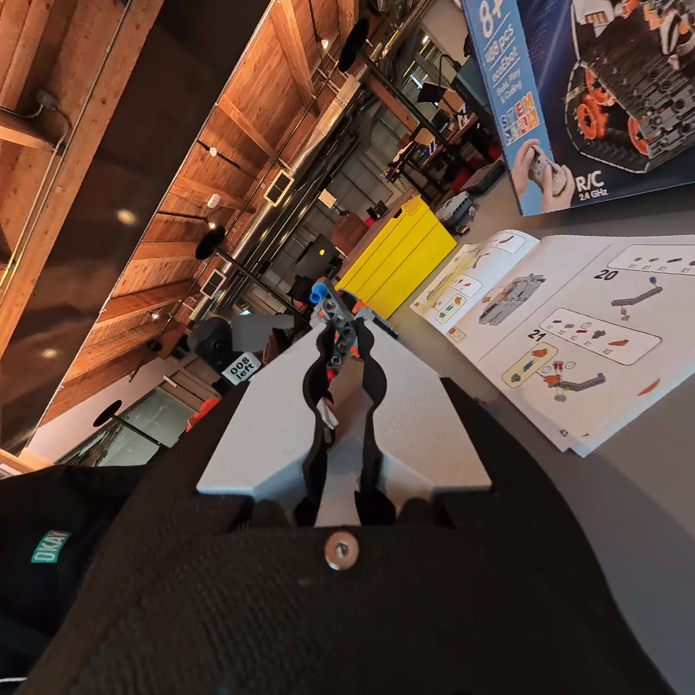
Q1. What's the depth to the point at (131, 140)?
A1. That's 98.6 inches.

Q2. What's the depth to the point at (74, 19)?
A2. That's 85.1 inches.

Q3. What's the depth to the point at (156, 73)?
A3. That's 92.1 inches.

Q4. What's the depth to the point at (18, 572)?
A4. That's 10.8 inches.

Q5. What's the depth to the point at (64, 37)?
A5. That's 86.8 inches.

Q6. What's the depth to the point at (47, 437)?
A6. That's 168.0 inches.

